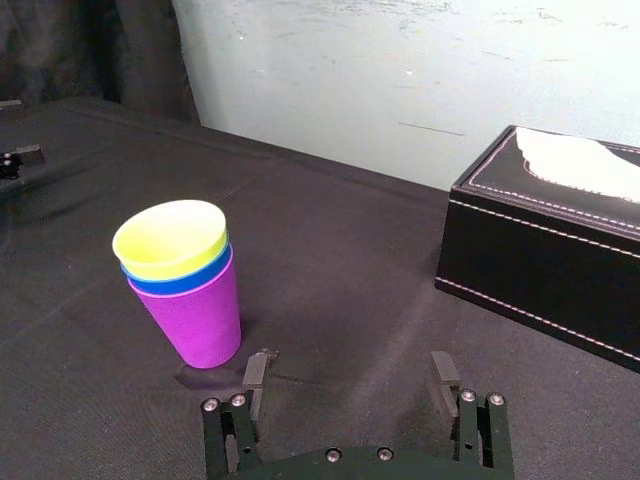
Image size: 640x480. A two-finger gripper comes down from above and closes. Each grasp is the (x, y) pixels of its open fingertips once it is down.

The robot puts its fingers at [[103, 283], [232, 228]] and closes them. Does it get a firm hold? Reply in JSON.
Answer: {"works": true}

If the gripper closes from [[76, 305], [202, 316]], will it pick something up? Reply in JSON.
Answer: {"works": false, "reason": "slips"}

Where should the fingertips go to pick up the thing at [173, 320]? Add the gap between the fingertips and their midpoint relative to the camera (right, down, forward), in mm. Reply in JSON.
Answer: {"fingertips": [[112, 293], [248, 245]], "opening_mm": 84, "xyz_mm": [-86, 13, 241]}

